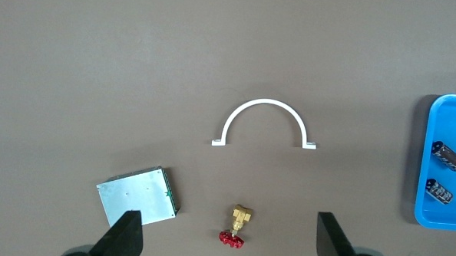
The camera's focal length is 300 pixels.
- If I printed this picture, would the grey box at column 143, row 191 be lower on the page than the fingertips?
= no
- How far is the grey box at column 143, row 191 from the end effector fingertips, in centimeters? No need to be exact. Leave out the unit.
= 45
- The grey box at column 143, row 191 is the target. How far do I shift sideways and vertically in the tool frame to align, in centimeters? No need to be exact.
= 19 to the left / 11 down
